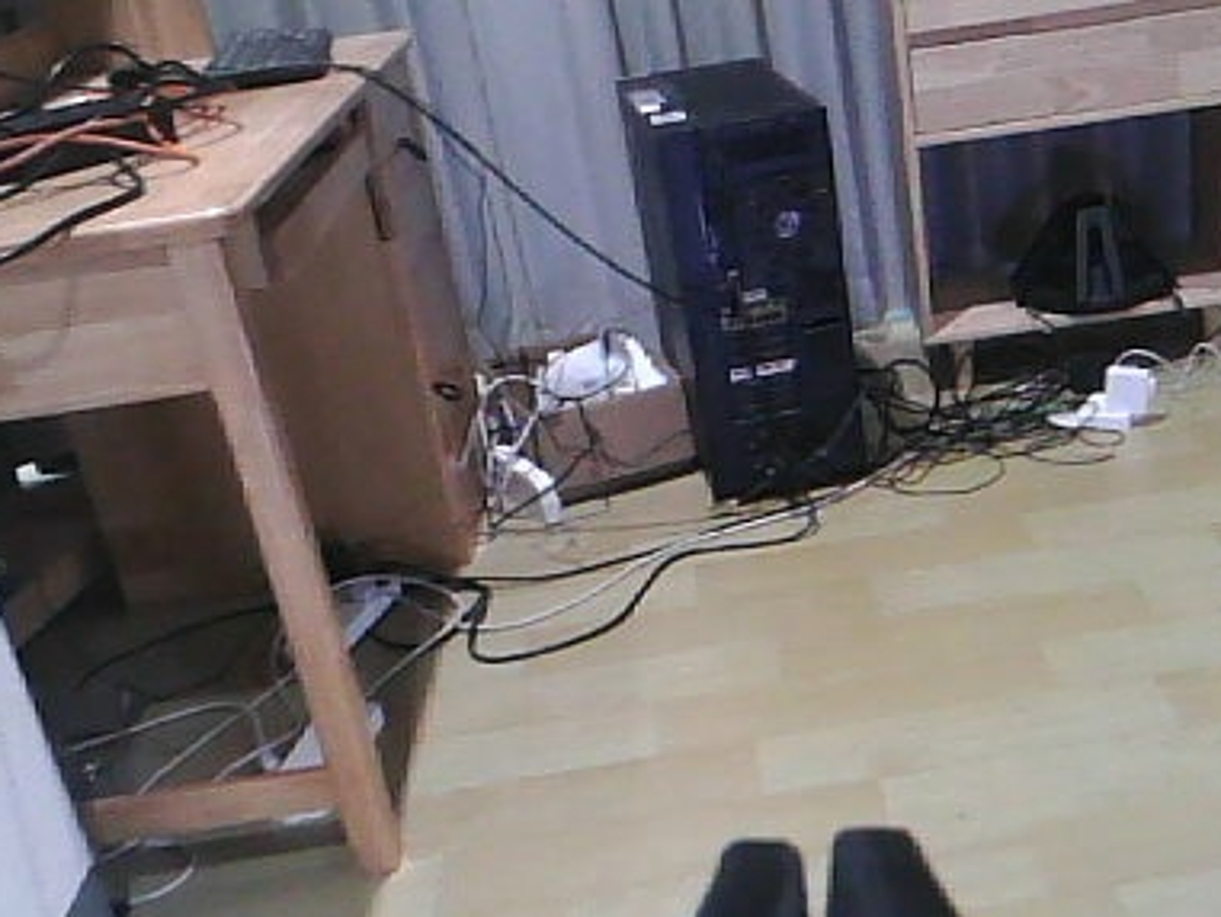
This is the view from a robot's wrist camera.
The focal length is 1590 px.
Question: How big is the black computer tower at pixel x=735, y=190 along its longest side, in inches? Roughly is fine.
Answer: 28 in

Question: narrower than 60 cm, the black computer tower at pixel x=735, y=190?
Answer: yes

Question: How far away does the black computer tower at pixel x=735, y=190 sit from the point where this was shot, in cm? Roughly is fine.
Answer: 228 cm

